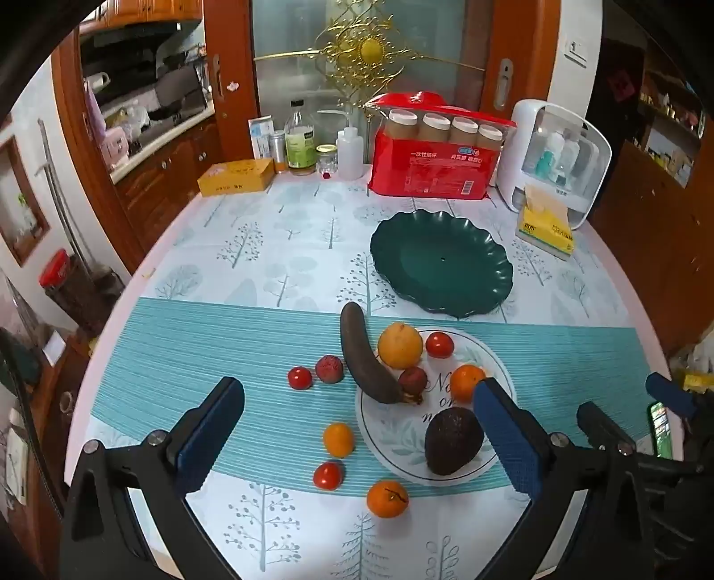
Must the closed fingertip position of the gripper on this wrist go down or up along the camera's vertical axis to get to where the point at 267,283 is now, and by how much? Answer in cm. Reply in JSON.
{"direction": "up", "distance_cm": 6.3}

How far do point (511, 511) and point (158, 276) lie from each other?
647 millimetres

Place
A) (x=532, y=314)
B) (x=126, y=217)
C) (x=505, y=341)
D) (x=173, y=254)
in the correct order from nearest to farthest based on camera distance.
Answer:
(x=505, y=341)
(x=532, y=314)
(x=173, y=254)
(x=126, y=217)

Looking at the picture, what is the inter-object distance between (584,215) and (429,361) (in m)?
0.605

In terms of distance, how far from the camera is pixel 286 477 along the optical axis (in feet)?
0.783

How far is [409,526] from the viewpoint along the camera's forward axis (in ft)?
0.678

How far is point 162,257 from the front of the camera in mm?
445

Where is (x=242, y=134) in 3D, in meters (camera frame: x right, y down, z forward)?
(-0.320, -0.475, 0.622)

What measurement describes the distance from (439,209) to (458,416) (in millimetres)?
449

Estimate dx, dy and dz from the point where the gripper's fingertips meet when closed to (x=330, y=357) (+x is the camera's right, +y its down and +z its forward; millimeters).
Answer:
(-27, 27, 173)

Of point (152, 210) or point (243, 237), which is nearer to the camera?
point (243, 237)

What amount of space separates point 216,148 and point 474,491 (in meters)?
2.343

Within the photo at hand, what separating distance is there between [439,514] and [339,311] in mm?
286

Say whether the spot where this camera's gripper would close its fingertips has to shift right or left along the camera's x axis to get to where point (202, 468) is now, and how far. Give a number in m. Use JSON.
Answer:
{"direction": "left", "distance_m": 0.051}

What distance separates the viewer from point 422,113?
1.406 feet

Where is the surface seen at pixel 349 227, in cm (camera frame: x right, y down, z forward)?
(-1.1, -13.9, 49.5)

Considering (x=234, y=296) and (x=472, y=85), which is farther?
(x=472, y=85)

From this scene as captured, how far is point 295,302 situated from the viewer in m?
0.384

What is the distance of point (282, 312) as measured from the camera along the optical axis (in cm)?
37.2

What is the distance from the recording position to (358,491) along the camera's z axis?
233 mm

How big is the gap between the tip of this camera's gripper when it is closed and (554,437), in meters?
0.094

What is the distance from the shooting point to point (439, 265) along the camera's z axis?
43.0 cm

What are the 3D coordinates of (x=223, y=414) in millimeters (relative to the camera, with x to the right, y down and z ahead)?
(-50, 42, 90)

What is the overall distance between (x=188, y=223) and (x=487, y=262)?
617mm

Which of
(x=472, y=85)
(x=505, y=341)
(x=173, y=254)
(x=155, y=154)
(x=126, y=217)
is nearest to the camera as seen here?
(x=505, y=341)

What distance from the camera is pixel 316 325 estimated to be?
0.360 meters

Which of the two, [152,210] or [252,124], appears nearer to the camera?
[252,124]
